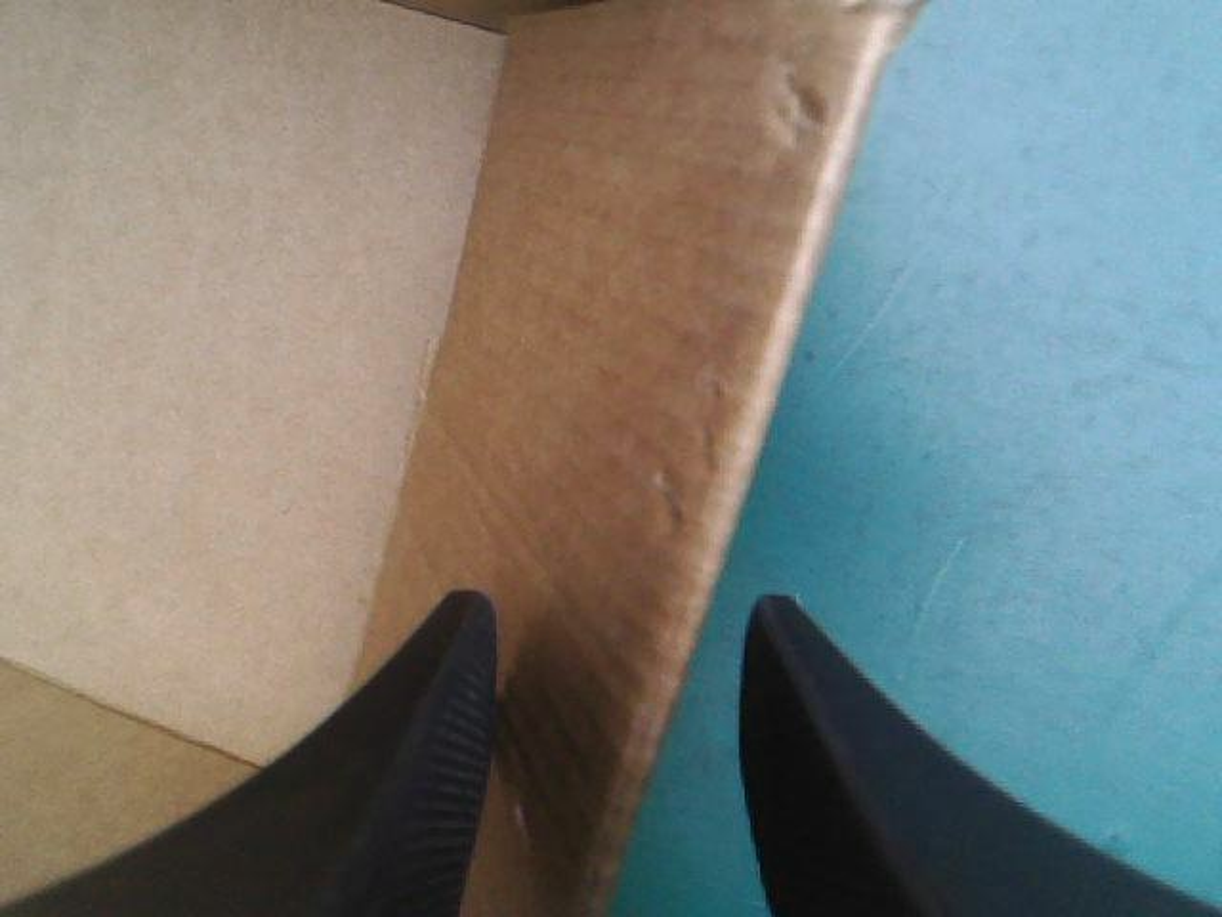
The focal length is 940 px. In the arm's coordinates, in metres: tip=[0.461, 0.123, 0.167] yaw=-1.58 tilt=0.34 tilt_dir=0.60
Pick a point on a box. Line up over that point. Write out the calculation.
Box: pixel (396, 306)
Going straight down, the gripper lands at: (619, 661)
Gap right in the picture ≈ -0.064 m
Gap up in the picture ≈ 0.047 m
Picture right, in the arm's axes = (cos(yaw), sin(yaw)) = (cos(-1.58), sin(-1.58)) = (-0.009, -1.000)
Picture up, in the arm's axes = (-sin(yaw), cos(yaw)) = (1.000, -0.009)
Move = gap right · picture right + gap up · picture up = -0.064 · (-0.009, -1.000) + 0.047 · (1.000, -0.009) = (0.048, 0.064) m
Target = tip + move = (0.461, 0.123) + (0.048, 0.064) = (0.509, 0.187) m
Length of the move = √(0.048² + 0.064²) = 0.080 m
Already lined up (within 0.02 m)? 0.080 ≥ 0.02, so no
